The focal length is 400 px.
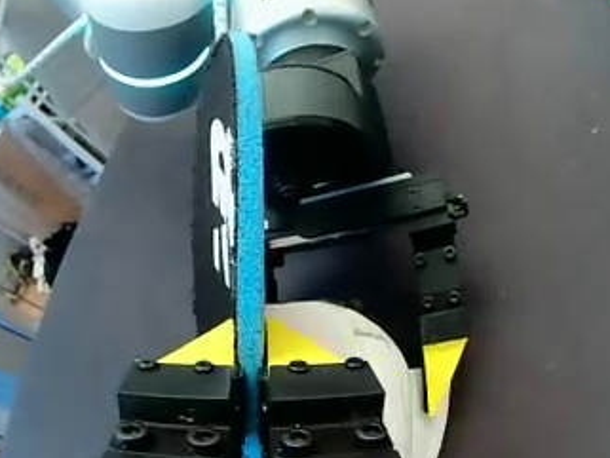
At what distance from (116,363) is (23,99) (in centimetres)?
176.3

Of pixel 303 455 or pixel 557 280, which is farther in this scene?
pixel 557 280

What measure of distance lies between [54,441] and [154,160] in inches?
13.39

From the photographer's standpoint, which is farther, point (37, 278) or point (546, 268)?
point (37, 278)

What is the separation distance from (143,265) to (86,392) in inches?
5.43

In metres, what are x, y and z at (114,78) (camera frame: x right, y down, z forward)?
(-0.151, -0.118, 0.278)

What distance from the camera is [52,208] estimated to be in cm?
173.4

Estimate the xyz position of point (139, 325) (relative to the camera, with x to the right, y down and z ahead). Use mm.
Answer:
(-141, 88, 322)

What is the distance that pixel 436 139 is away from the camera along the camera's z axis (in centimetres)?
27.7

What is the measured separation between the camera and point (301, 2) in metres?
0.192

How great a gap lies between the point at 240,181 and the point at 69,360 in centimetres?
35.8

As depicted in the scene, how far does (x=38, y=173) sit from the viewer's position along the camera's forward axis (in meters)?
1.658

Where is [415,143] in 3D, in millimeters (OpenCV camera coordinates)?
(83, -61, 284)

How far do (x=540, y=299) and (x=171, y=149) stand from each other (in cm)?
40.4

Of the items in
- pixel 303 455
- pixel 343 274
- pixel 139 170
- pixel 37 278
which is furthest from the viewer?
pixel 37 278

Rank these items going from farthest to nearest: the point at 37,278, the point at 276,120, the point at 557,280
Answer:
the point at 37,278, the point at 557,280, the point at 276,120

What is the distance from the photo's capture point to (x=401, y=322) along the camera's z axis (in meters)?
0.226

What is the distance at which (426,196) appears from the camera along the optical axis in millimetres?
176

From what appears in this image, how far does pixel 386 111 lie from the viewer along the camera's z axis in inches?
12.37

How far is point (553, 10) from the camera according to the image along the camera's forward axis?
27.2 centimetres

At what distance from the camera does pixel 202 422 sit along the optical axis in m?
0.077

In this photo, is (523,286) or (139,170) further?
(139,170)
